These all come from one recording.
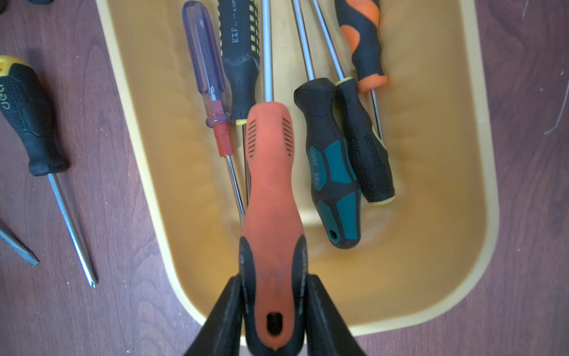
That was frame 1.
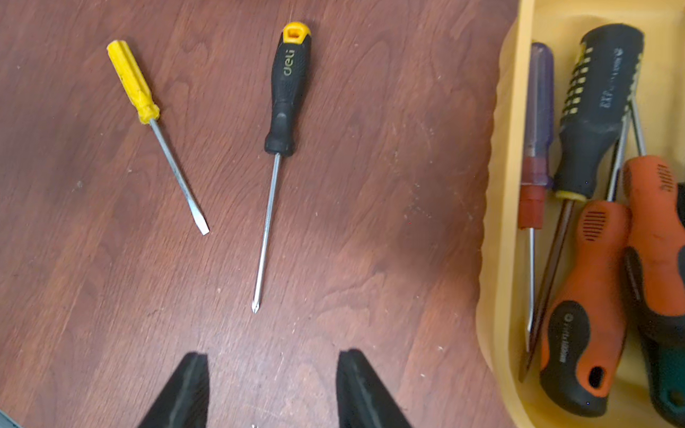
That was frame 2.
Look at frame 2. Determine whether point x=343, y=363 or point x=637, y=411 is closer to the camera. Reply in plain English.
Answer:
Point x=343, y=363, by the look of it.
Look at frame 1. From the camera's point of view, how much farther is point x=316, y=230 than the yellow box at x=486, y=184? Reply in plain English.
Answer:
Roughly 2.7 inches.
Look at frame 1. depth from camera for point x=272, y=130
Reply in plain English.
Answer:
Close to 3.5 inches.
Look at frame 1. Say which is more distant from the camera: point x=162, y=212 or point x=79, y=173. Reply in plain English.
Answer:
Looks like point x=79, y=173.
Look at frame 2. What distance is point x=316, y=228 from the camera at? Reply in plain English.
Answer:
The depth is 9.7 inches.
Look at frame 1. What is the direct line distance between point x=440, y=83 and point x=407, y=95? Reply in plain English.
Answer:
approx 1.0 inches
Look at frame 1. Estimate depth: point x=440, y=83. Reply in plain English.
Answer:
About 4.0 inches from the camera.
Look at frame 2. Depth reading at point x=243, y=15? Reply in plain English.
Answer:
Approximately 10.1 inches.
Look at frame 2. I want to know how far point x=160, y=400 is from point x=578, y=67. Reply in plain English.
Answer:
About 10.1 inches, straight-line.
